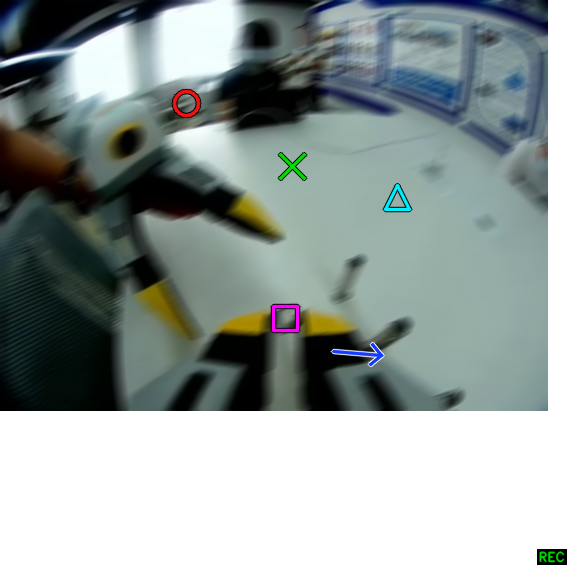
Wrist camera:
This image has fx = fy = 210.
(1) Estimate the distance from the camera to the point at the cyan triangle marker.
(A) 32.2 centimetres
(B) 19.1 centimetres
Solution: (A)
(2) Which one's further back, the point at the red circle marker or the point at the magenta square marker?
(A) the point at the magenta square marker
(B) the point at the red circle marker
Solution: (B)
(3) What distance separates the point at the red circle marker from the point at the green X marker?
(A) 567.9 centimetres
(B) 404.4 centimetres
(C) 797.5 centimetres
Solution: (B)
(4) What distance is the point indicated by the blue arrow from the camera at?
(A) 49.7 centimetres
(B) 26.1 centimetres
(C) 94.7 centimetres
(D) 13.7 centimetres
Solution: (D)
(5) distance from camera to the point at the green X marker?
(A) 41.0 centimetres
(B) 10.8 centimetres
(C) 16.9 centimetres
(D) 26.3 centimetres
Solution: (A)
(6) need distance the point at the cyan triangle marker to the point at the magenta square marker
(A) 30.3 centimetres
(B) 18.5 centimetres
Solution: (A)
